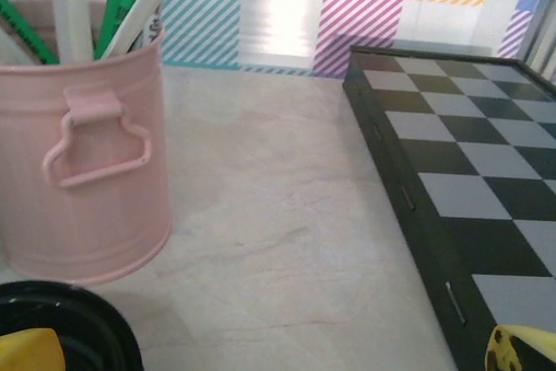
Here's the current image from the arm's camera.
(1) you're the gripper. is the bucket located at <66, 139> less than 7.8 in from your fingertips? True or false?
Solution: true
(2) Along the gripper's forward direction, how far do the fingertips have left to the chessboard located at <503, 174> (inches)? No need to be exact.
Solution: 7 in
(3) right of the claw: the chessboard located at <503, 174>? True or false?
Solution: true
